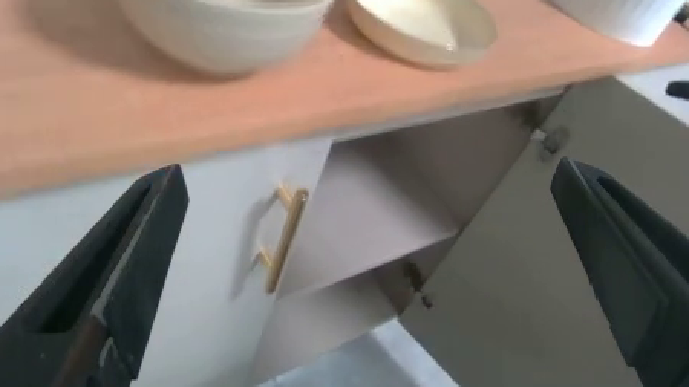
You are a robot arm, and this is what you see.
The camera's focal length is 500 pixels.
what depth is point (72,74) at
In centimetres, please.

26.7 cm.

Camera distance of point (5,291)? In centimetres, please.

27.9 cm.

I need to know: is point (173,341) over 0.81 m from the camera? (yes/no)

No.

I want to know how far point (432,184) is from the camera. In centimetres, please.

87.2 cm.

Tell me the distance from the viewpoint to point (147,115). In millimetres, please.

262 mm.

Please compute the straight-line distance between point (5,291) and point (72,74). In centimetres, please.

13.0 cm.

